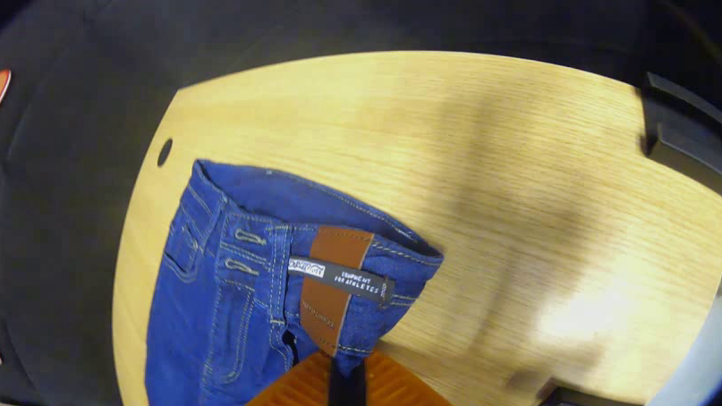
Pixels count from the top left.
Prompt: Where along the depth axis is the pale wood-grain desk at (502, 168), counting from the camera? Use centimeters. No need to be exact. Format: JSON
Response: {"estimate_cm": 14}

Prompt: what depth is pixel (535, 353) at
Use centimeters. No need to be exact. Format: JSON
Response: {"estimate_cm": 10}

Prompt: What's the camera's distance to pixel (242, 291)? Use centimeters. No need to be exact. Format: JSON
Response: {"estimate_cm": 18}

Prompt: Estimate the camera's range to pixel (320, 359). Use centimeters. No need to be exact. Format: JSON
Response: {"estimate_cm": 11}

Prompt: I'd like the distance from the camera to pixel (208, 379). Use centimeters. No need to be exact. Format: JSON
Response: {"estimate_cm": 18}

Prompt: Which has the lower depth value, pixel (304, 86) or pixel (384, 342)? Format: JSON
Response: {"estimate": "pixel (384, 342)"}

